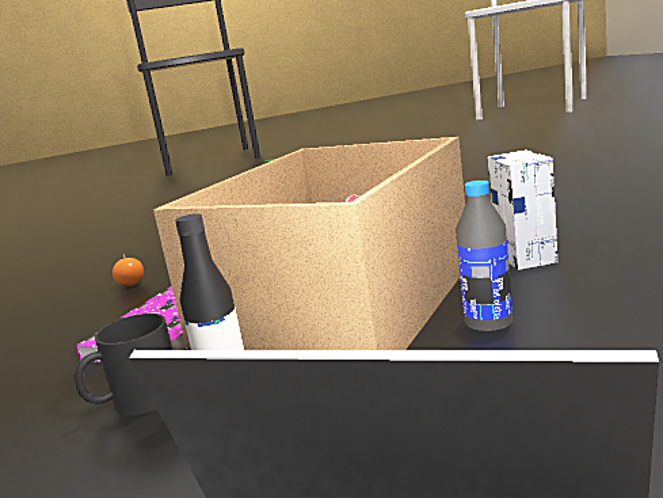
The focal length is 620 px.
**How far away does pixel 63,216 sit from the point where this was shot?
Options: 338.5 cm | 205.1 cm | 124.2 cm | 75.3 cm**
205.1 cm

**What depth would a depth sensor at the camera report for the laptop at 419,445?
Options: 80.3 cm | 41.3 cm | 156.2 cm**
41.3 cm

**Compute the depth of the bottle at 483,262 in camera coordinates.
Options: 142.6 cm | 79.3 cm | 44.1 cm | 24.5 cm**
79.3 cm

